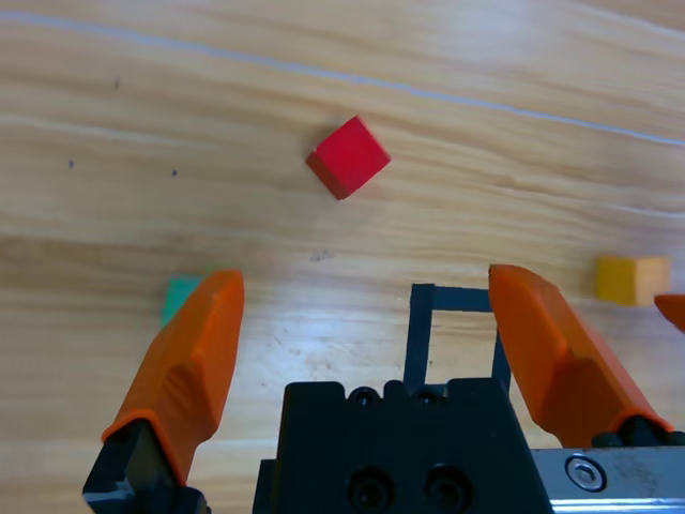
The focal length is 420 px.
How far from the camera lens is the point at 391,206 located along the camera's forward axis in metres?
0.337

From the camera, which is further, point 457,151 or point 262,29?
point 457,151

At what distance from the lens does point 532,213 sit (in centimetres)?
36.6

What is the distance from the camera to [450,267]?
1.153 ft

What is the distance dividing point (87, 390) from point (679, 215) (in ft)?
1.752

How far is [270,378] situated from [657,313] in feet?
1.219

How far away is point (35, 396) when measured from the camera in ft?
0.941

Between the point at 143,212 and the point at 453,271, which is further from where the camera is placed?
the point at 453,271

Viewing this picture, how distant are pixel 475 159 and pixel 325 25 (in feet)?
0.524

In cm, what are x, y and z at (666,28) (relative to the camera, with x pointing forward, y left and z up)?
(38.8, -30.1, 21.5)

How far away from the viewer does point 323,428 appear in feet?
0.238

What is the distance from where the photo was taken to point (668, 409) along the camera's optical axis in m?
0.412

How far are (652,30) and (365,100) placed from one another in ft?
0.941

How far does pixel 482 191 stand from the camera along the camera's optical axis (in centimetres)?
35.5

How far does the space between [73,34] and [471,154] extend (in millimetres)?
305

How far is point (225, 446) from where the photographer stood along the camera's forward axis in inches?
12.48

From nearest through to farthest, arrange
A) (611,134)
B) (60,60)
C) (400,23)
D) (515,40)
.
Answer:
(60,60) → (400,23) → (515,40) → (611,134)

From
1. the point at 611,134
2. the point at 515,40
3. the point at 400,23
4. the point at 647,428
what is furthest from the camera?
the point at 611,134

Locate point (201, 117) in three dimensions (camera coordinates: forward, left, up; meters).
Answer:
(0.302, 0.101, 0.103)

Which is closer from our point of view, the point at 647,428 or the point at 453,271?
the point at 647,428

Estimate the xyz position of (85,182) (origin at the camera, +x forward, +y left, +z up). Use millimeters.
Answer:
(287, 177, 54)

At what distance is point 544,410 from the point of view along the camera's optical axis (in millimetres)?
106

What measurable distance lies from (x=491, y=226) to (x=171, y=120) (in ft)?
0.871
